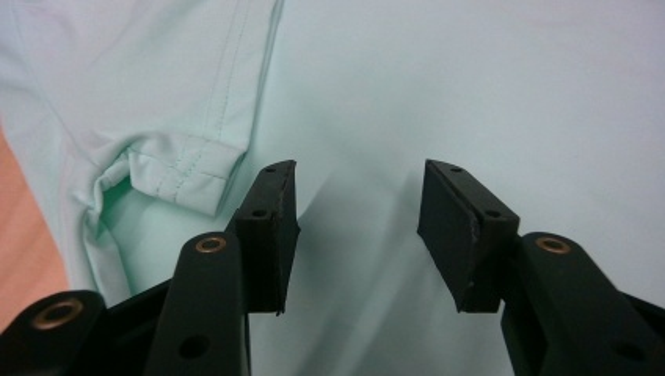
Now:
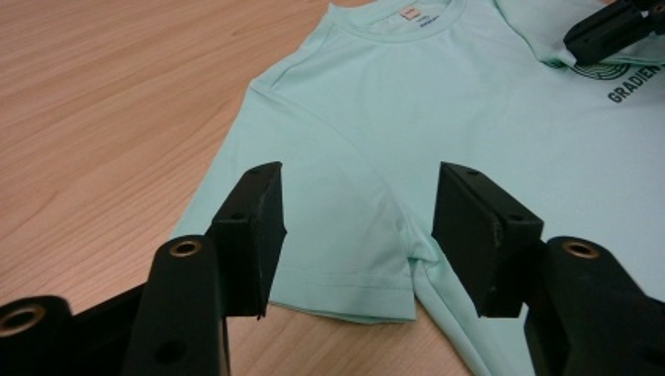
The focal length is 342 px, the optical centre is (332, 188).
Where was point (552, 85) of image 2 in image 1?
out of view
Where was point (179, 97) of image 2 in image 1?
out of view
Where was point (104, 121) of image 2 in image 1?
out of view
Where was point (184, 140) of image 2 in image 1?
out of view
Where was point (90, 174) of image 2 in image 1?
out of view
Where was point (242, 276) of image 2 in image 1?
on the gripper
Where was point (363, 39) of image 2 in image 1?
out of view
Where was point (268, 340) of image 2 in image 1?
out of view
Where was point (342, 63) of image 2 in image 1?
out of view
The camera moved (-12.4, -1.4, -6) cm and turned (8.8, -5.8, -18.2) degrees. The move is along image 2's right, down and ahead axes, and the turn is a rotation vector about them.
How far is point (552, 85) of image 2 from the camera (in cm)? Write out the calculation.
In image 1: out of view, so can't triangulate
Depth ≈ 23.8 cm
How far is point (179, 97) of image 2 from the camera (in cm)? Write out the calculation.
In image 1: out of view, so can't triangulate
Depth ≈ 23.2 cm
